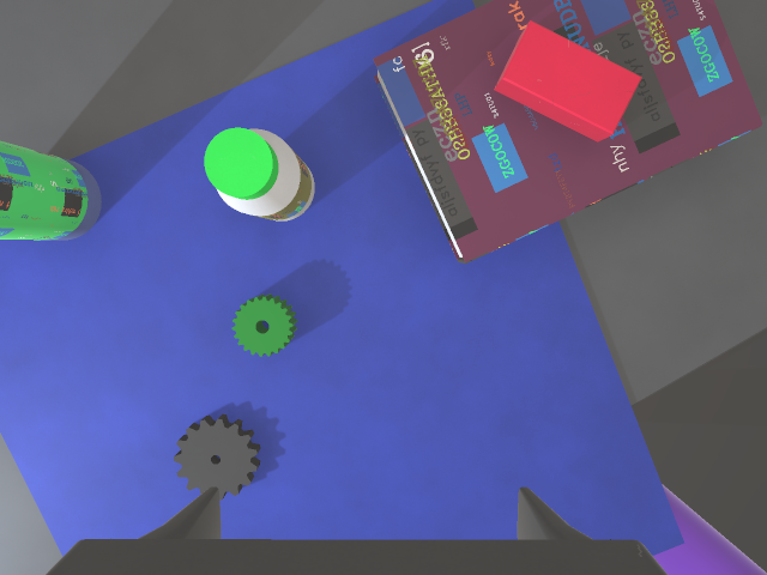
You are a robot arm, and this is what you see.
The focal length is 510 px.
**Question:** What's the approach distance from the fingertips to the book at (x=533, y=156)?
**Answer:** Around 0.145 m forward.

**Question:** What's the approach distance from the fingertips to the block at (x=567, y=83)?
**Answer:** Around 0.126 m forward.

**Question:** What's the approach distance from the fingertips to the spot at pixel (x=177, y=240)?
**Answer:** Around 0.172 m forward.

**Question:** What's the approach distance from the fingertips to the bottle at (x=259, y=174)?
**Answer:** Around 0.080 m forward.

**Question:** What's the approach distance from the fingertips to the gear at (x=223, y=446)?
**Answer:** Around 0.158 m forward.

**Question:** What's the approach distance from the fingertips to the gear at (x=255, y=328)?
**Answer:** Around 0.153 m forward.

